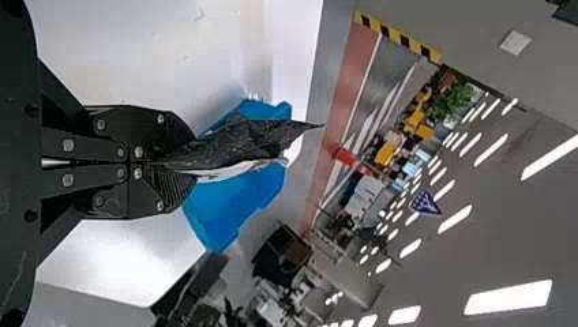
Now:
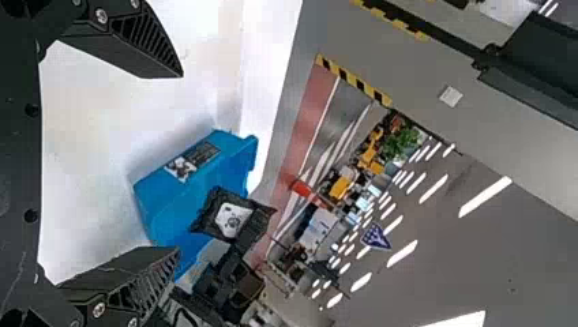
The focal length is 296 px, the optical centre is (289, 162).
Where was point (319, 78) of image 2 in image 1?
[359, 38]
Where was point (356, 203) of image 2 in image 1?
[403, 169]
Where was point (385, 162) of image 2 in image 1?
[434, 125]
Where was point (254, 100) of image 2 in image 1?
[284, 63]
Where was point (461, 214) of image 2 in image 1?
[524, 177]
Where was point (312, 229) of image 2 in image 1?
[358, 197]
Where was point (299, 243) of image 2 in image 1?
[345, 210]
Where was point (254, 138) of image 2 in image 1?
[286, 104]
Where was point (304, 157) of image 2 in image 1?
[346, 124]
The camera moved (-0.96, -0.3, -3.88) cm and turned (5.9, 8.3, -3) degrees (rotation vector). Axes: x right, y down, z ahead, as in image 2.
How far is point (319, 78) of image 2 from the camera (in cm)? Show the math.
Same point in image 1: (359, 38)
Lens distortion: small
Corrected for the turn = (359, 38) rotated by (-5.9, -8.3, 3) degrees = (318, 77)
Shift in x = 318 − 319 = -1 px, too small to triangulate
Depth by eye ≈ 322.5 cm
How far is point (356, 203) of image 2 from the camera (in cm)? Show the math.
Same point in image 1: (403, 169)
Lens distortion: small
Corrected for the turn = (403, 169) rotated by (-5.9, -8.3, 3) degrees = (356, 203)
Shift in x = 356 − 356 = 0 px, too small to triangulate
Depth by eye ≈ 1036.8 cm
